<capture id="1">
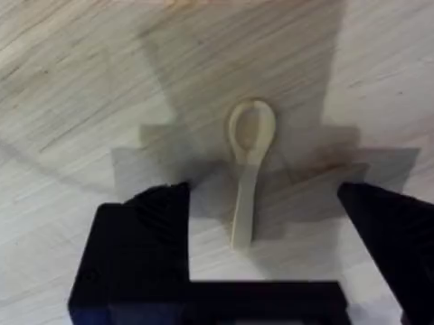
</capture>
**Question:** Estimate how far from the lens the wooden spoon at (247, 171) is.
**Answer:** Approximately 0.202 m.

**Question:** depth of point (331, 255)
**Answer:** Approximately 0.246 m.

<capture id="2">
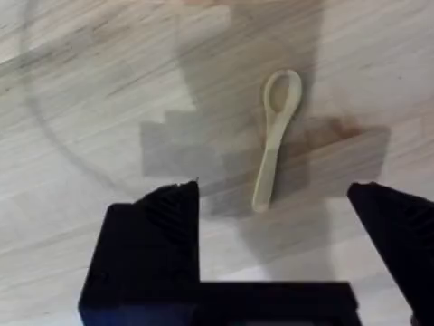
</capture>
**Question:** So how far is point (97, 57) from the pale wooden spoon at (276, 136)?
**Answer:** Approximately 0.137 m.

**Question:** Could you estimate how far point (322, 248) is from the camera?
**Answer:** Approximately 0.290 m.

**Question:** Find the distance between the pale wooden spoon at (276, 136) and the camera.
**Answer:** Approximately 0.245 m.

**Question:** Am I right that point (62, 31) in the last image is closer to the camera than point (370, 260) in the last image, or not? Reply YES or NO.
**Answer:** YES.

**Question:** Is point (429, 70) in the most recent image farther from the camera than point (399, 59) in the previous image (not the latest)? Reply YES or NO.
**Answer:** YES.

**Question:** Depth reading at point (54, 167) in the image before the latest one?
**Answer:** Approximately 0.190 m.

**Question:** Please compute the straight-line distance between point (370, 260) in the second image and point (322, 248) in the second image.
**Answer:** Approximately 0.047 m.

